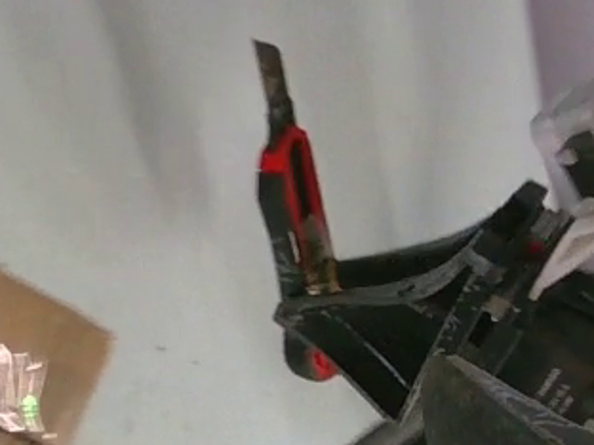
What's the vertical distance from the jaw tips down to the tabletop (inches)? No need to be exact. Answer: 10
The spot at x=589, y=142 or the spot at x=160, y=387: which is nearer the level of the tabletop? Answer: spot at x=160, y=387
